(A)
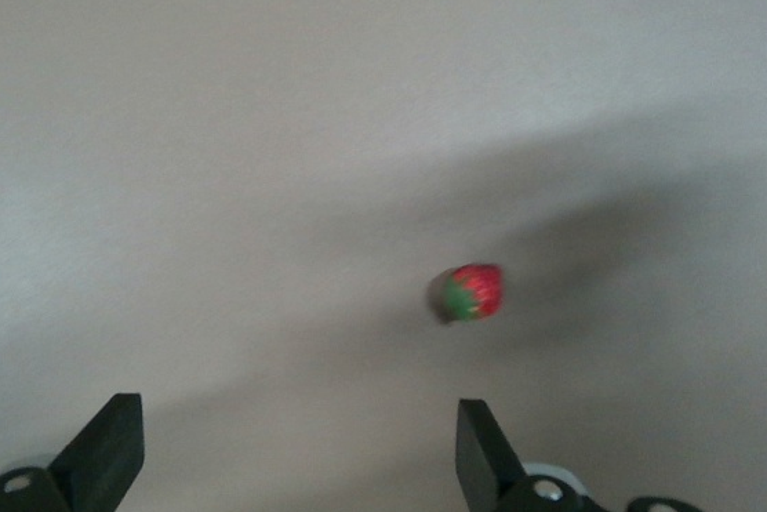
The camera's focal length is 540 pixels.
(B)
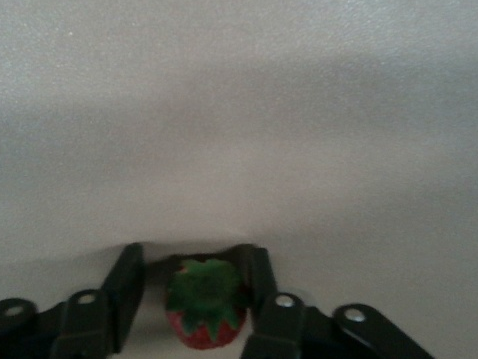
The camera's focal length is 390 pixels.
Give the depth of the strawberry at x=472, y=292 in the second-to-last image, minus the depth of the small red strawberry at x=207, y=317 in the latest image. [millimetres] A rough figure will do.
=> 165
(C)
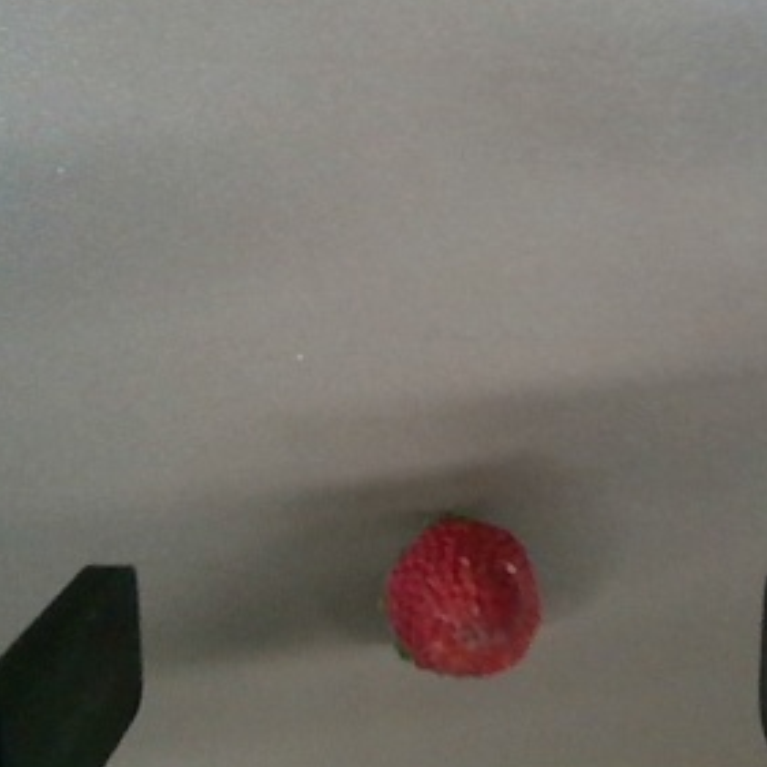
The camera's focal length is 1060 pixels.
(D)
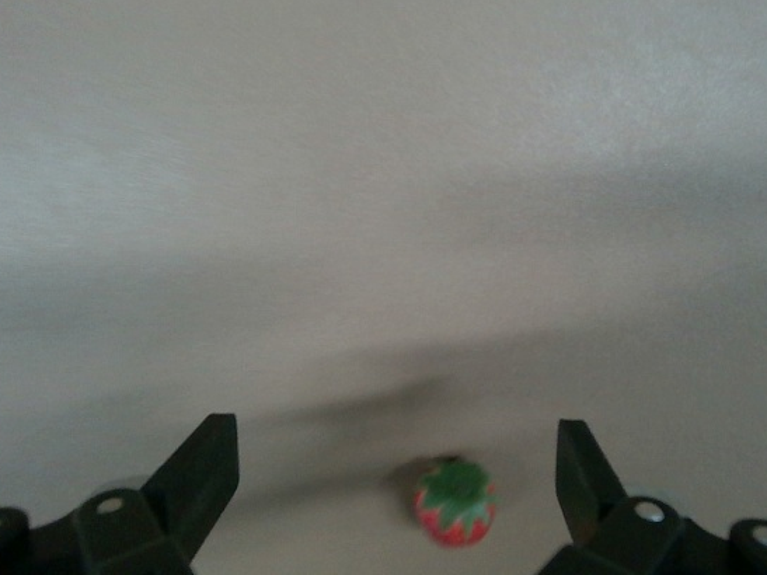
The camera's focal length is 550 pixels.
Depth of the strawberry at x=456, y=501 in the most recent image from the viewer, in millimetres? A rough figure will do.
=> 204
